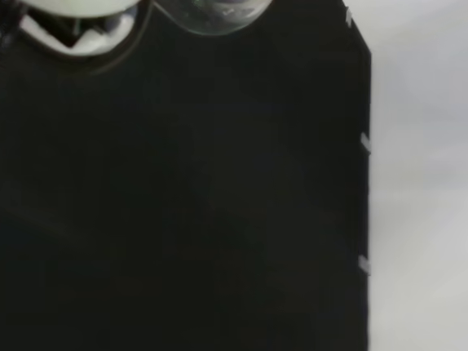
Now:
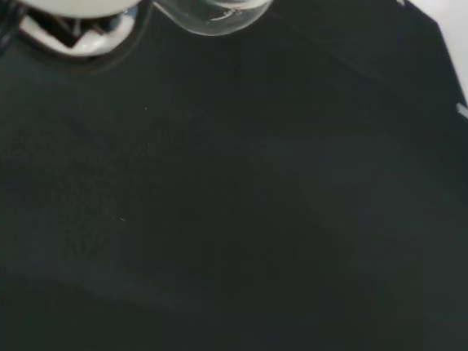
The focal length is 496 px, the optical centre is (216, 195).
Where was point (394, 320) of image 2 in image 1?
[255, 303]
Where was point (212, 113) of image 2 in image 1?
[161, 71]
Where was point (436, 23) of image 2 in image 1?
[371, 54]
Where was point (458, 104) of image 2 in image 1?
[362, 133]
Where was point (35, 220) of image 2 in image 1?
out of view
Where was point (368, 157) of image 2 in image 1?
[279, 156]
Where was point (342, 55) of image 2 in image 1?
[287, 56]
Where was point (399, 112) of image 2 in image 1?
[316, 124]
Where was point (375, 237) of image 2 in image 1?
[263, 229]
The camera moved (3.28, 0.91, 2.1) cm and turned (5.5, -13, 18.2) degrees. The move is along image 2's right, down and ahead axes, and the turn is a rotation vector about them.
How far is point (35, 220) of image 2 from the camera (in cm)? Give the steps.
Match in image 1: out of view, so can't triangulate
Depth ≈ 32.7 cm
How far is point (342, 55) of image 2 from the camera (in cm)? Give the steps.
Match in image 1: (287, 56)
Lens distortion: small
With the camera's turn undone = (287, 56) rotated by (-5.5, 13, -18.2) degrees = (361, 67)
Parallax in x = 361 - 342 = 19 px
Pixels from centre = 361 - 216 = 145 px
Depth = (focal length * move right - pixels from centre * move ahead) / parallax = (496 * 3.28 - 145 * 2.1) / 19 = (1626.88 - 304.5) / 19 = 1322.38 / 19 = 69.6 cm
